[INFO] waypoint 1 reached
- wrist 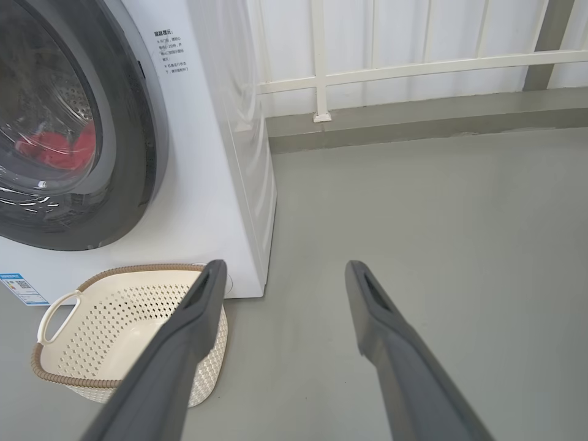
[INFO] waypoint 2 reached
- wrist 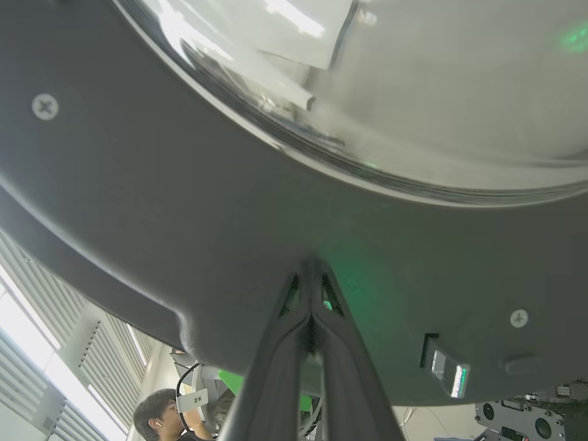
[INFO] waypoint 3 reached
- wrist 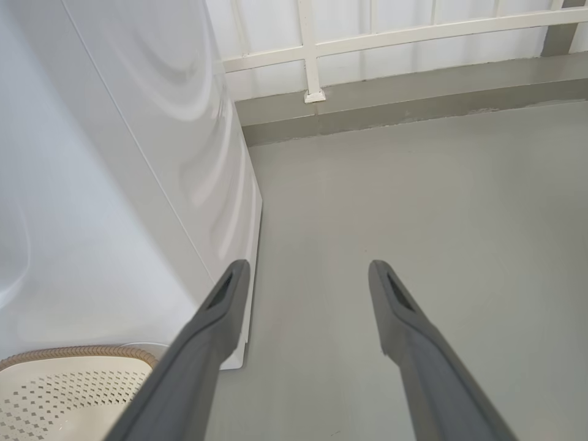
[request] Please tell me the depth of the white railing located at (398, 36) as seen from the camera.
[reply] That's 85.9 cm.
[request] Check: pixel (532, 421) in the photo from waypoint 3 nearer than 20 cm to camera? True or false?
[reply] False
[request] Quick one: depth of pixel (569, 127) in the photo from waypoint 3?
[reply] 75.6 cm, roughly.
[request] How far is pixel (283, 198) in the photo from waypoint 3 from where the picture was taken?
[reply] About 74.7 cm from the camera.
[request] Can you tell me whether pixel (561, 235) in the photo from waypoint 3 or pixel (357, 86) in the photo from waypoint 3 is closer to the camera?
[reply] Pixel (561, 235) in the photo from waypoint 3 is closer.
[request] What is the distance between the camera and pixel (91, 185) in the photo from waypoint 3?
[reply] Roughly 21.2 cm from the viewpoint.
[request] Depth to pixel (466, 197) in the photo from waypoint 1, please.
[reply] About 82.3 cm from the camera.
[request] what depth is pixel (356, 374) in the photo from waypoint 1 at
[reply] Somewhere near 48.5 cm.
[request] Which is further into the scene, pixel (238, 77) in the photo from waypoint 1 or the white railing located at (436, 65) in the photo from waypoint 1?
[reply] It's the white railing located at (436, 65) in the photo from waypoint 1.
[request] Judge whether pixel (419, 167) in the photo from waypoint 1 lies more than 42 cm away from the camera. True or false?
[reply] True
